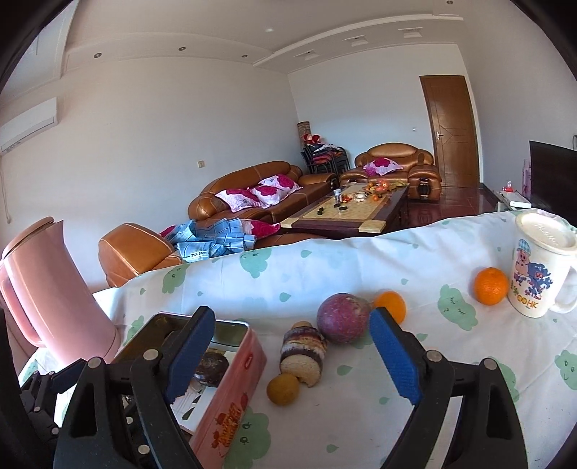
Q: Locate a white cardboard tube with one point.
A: Not visible.
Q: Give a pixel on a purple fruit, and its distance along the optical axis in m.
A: (343, 318), 0.19 m
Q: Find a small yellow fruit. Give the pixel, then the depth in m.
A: (283, 388), 0.16 m
